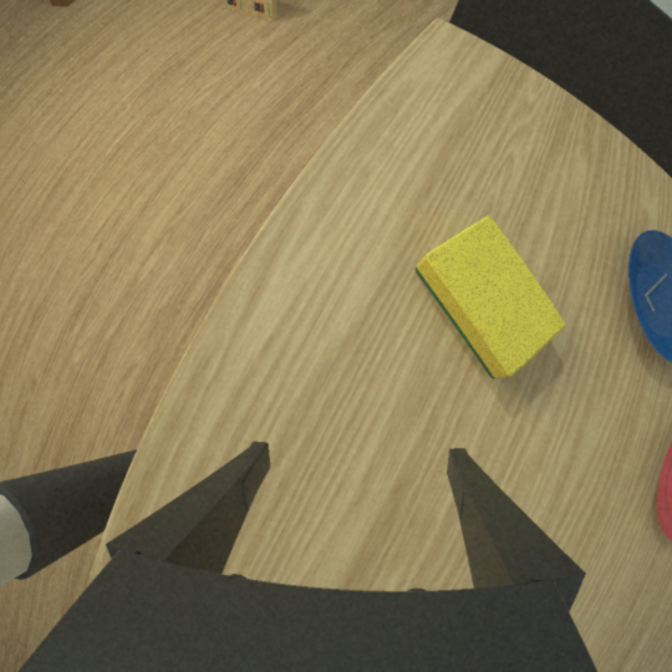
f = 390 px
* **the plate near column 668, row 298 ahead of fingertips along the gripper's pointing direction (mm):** 233
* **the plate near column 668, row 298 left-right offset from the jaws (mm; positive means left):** -349
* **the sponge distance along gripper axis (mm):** 145
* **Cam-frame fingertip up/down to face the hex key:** up
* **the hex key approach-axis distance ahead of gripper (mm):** 225
